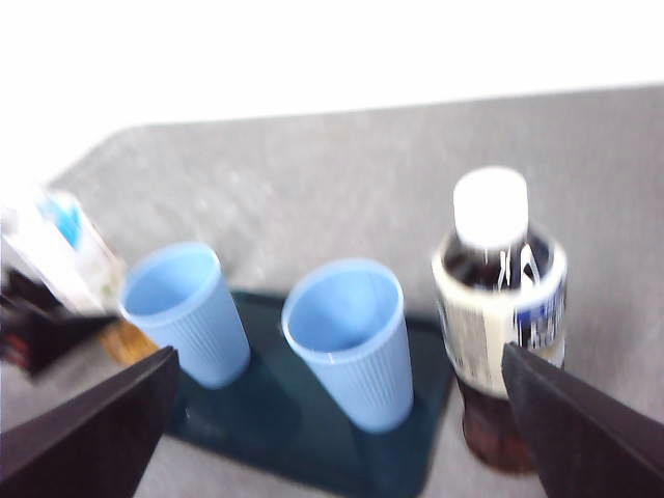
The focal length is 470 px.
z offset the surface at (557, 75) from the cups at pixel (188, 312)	280 mm.
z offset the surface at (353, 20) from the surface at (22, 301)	274 mm.
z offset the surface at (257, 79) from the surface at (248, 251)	235 mm.
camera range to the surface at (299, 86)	778 mm.
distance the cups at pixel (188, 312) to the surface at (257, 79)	555 mm.
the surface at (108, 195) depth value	762 mm.
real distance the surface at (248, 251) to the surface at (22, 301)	231 mm.
